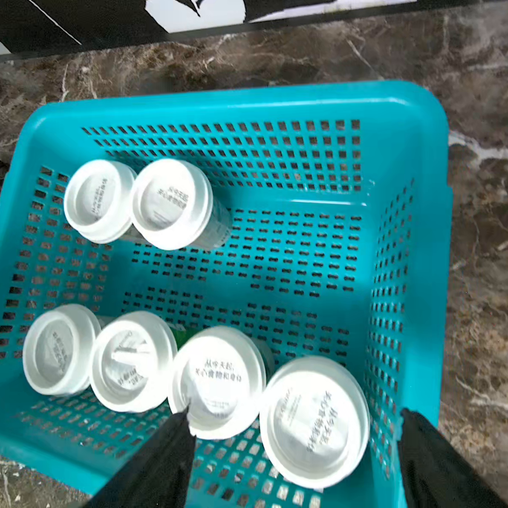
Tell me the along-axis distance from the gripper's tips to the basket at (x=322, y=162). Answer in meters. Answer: Roughly 0.182 meters ahead of the tips.
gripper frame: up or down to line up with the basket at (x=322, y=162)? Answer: Go up.
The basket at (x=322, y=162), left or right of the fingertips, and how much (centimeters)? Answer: For the basket at (x=322, y=162): 2.4 centimeters right.
